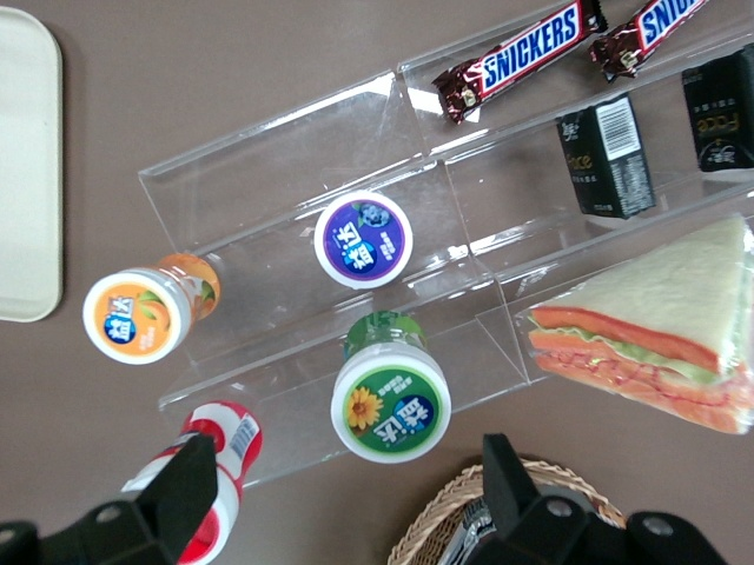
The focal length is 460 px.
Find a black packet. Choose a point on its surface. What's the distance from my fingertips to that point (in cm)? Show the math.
Where the fingertips would meet: at (353, 439), depth: about 15.5 cm
Black packet: at (601, 140), depth: about 27.3 cm
Forward = object depth - fingertip depth = 27.3 - 15.5 = 11.8 cm
Right of the fingertips: about 14.2 cm
Down from the fingertips: about -14.0 cm
Total distance = sqrt(forward^2 + right^2 + down^2) = sqrt(11.8^2 + 14.2^2 + (-14.0)^2) = 23.2 cm
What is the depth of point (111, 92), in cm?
39.2
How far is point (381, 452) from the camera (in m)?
0.212
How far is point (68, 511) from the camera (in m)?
0.465
